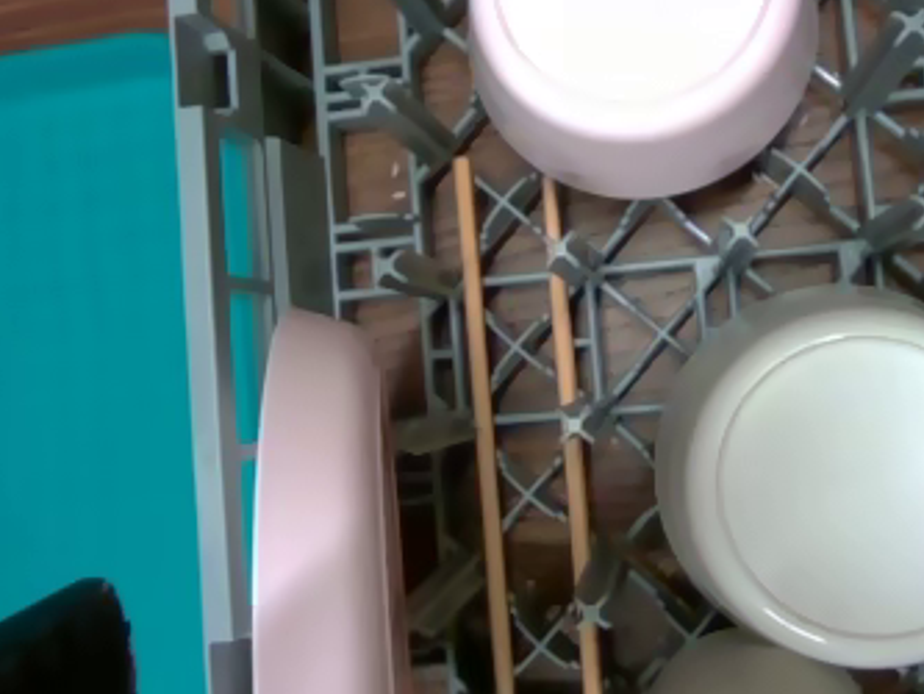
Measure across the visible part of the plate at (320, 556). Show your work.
Actual size ≈ 2.8 cm
Edges: (252, 559), (394, 555)
Apparent size = √((394 - 252)² + (559 - 555)²) = 142 px
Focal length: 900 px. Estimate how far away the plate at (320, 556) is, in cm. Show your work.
Distance from the camera = focal length · actual size / apparent size = 900 · 2.8 / 142 = 17.7 cm
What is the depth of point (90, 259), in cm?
38.1
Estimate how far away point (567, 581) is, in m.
0.338
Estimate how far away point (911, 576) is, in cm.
24.0
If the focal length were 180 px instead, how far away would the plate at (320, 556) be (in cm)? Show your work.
Distance from the camera = focal length · actual size / apparent size = 180 · 2.8 / 142 = 3.5 cm
